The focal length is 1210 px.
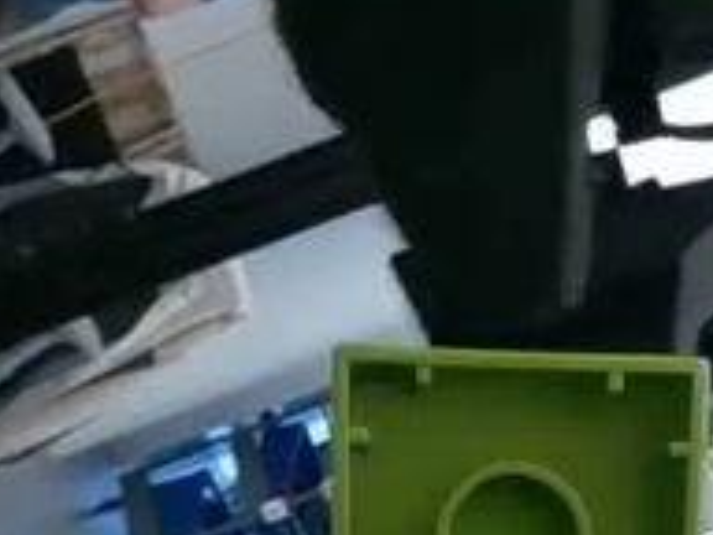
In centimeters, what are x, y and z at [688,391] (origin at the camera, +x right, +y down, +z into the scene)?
(2.9, 1.1, 10.3)

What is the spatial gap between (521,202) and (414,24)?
23mm

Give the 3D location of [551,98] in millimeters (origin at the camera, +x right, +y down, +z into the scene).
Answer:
(18, -16, 114)

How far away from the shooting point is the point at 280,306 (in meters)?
4.564

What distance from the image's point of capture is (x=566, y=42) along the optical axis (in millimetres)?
116

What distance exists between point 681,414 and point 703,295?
3.43 inches

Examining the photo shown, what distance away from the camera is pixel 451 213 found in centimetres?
11.3

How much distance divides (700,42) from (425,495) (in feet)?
0.384

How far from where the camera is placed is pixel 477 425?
10.5cm

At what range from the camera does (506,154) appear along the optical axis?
113mm

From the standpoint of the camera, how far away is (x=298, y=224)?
0.681 meters

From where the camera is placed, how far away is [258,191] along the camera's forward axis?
0.679 m

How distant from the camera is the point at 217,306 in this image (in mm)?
2785

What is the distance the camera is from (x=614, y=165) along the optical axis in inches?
7.64

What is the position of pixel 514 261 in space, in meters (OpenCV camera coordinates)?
(0.014, 0.000, 0.109)

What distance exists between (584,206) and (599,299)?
2.24 inches
